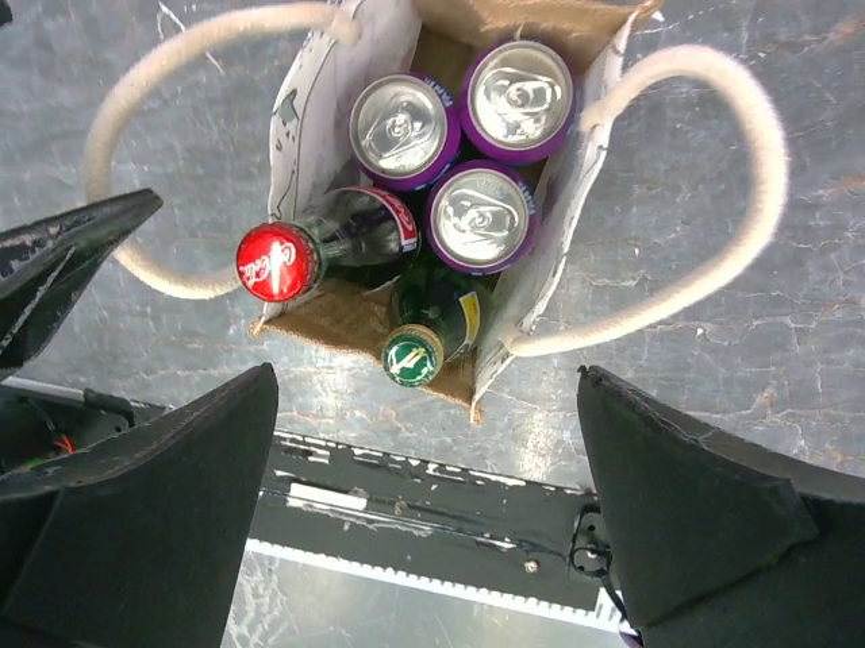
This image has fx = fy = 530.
How deep is the bag located at 430,37 relative to the fingertips, in the gripper's pointing direction? -> About 304 mm.
Robot, how far are your fingertips from the Coca-Cola bottle located at 356,235? -> About 108 mm.
you're the gripper. is the can located at 403,120 less than 300 mm from your fingertips? Write 1 for yes and 0 for no. -> 1
